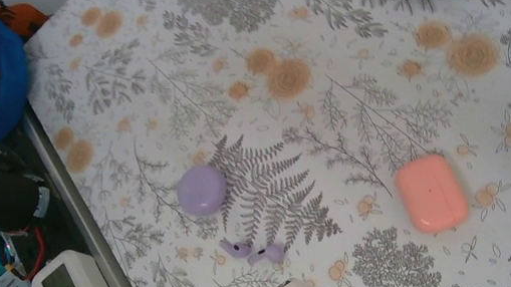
For the slowest grab of the salmon-pink case @ (435, 203), should the gripper parked at the right or left edge of the picture be used?
left

Panning which way, right or left, would be a mistake if you want the salmon-pink case @ (435, 203) centred in the shot?
left

